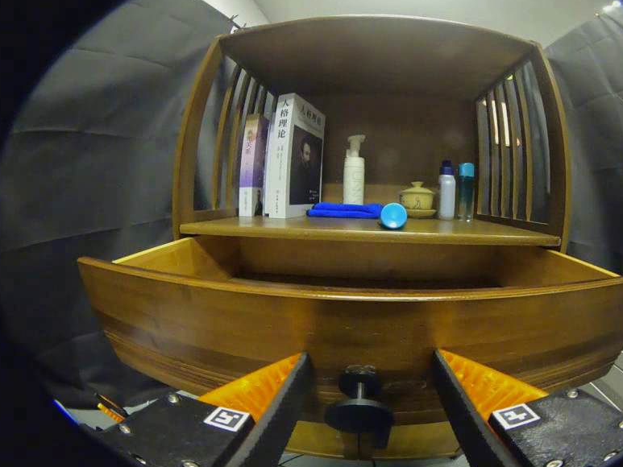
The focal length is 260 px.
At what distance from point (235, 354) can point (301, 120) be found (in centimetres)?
54.4

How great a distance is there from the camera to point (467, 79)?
1.460 ft

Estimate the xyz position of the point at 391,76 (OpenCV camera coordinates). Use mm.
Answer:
(169, -449, 523)

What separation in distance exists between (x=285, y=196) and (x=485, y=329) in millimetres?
467

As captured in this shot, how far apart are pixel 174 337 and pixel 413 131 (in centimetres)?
75.9

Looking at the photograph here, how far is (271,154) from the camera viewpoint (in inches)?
21.51

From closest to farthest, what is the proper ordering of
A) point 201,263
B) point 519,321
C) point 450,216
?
point 519,321 → point 201,263 → point 450,216

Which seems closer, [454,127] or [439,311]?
[439,311]

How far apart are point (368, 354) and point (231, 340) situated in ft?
0.313

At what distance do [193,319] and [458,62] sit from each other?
65.6 cm

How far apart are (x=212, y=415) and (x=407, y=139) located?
775mm

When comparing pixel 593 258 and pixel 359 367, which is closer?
pixel 359 367

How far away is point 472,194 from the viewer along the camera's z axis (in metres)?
0.555

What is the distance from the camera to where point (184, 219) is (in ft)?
1.441

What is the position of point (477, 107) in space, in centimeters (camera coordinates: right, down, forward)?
(43.5, -42.0, 55.0)

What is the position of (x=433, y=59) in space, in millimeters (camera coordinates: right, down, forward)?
(225, -434, 397)

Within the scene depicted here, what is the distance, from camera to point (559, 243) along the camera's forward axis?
0.254m

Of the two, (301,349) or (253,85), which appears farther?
(253,85)

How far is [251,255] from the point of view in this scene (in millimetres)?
574

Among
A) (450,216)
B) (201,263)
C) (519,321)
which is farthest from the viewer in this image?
(450,216)

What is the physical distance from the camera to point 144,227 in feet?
3.220

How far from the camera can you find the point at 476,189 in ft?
1.855

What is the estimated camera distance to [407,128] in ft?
2.183
